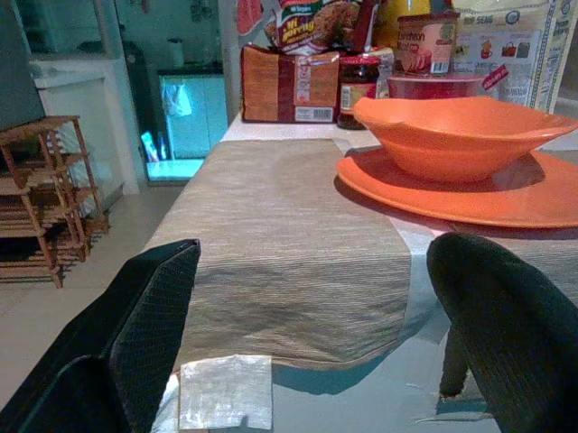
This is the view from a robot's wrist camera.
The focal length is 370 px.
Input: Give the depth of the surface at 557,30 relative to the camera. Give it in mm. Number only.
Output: 489
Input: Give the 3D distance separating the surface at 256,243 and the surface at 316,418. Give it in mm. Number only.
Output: 187
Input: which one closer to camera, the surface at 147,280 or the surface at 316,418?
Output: surface at 147,280
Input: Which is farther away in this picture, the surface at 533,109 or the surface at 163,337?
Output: surface at 533,109
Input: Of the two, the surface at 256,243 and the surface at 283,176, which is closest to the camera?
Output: surface at 256,243
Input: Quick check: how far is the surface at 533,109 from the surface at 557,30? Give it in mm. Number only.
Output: 226
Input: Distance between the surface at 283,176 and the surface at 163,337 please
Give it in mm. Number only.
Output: 297
